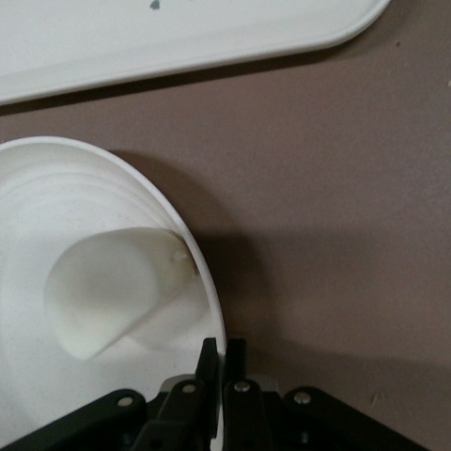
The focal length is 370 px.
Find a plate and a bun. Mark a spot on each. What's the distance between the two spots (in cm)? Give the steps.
Plate: at (1, 282), depth ≈ 20.4 cm
Bun: at (110, 291), depth ≈ 15.6 cm
Gap in the image plane ≈ 8.0 cm
Depth gap = 20.4 - 15.6 = 4.8 cm
Straight-line distance = √(gap in the image plane² + depth gap²) = √(8.0² + 4.8²) = 9.3 cm
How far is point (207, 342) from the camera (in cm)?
15.5
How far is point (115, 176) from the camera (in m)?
0.17
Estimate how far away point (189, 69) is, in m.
0.17
